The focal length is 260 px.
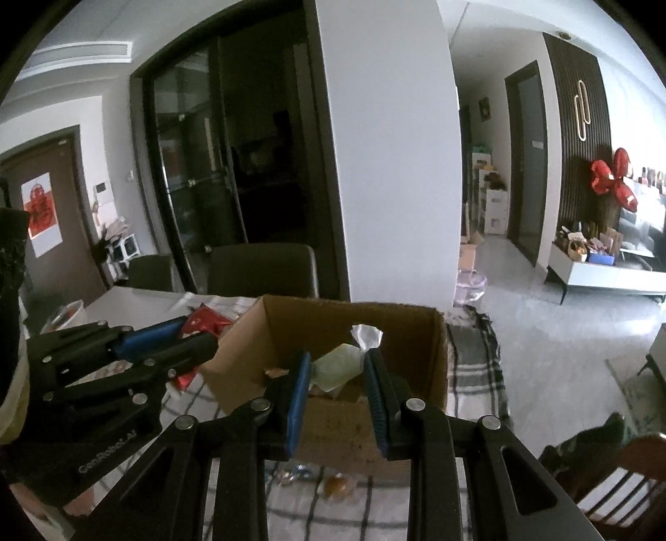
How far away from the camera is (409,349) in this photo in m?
0.302

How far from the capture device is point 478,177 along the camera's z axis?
2.855m

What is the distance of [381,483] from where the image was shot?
227mm

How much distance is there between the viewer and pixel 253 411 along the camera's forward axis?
74 mm

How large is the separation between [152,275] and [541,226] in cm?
295.4

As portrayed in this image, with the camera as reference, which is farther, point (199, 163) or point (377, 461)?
point (199, 163)

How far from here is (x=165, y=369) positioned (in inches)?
3.72

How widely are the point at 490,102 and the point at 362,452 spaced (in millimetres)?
4097

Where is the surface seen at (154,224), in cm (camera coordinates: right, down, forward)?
(-142.9, -48.3, 159.3)

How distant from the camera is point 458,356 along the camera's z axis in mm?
383

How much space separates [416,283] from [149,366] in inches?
53.09

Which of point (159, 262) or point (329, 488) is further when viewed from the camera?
point (159, 262)

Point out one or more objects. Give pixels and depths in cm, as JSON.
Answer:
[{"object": "open cardboard box", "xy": [333, 433], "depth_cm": 19.3}, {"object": "worktop", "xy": [470, 375], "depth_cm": 34.6}, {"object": "pale green wrapped sweet", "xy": [337, 366], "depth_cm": 12.2}]

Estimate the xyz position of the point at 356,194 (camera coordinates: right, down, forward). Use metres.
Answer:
(0.090, -0.442, 1.172)

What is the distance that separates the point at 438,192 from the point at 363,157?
38.7 centimetres

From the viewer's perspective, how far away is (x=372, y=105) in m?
0.937

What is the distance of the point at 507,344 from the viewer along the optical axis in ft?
4.180
